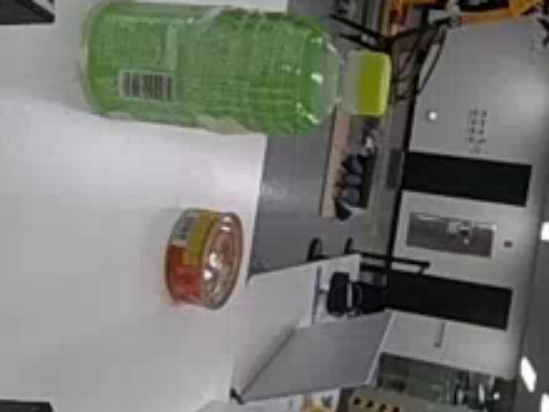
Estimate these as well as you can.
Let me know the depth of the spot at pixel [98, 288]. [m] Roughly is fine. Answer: 0.33 m
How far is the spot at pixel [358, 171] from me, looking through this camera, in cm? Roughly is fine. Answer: 508 cm
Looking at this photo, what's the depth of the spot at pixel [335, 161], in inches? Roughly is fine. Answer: 189 in
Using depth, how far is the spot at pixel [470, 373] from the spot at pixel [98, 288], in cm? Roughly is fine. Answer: 1087 cm
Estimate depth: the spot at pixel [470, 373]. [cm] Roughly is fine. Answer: 1000 cm
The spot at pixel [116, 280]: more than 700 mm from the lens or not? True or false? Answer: False
